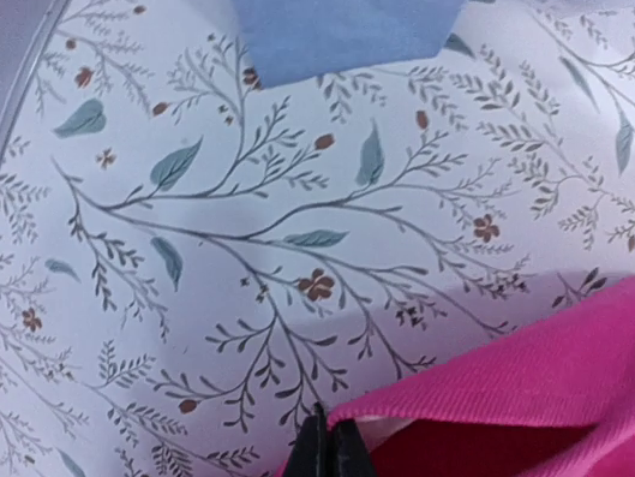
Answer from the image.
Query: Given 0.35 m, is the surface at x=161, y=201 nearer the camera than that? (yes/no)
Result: yes
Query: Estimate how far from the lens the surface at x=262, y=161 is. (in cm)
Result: It's about 19.2 cm away.
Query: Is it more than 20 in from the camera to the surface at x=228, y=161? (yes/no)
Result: no
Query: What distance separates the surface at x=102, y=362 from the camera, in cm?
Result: Roughly 19.4 cm from the viewpoint.
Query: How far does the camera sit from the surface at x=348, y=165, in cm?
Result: The depth is 19.3 cm.
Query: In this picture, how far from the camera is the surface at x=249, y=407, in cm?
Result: 19.7 cm or so.
